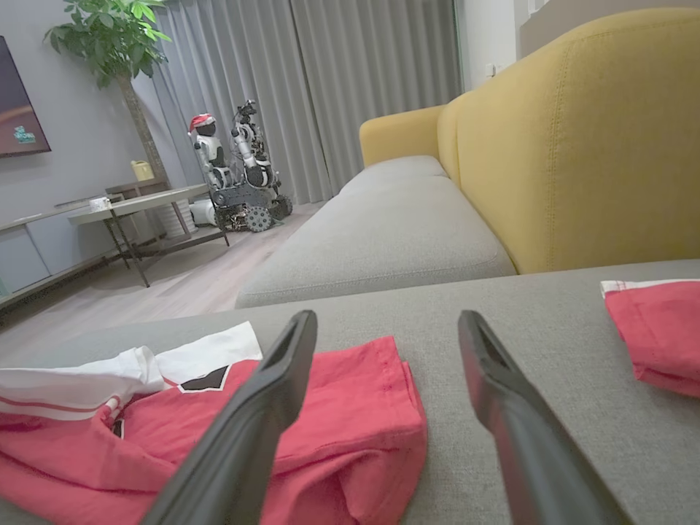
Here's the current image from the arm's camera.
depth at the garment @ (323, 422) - 9.0 in.
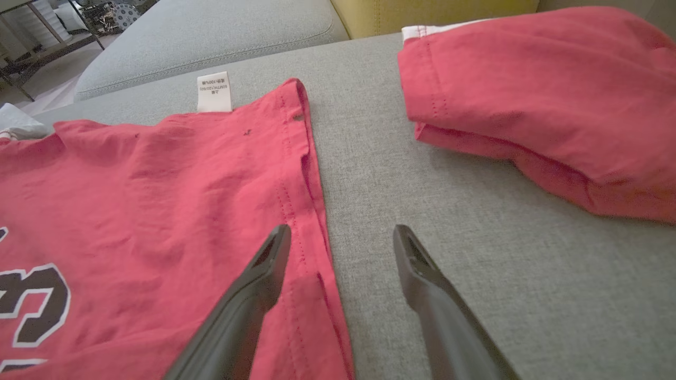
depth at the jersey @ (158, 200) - 5.8 in.
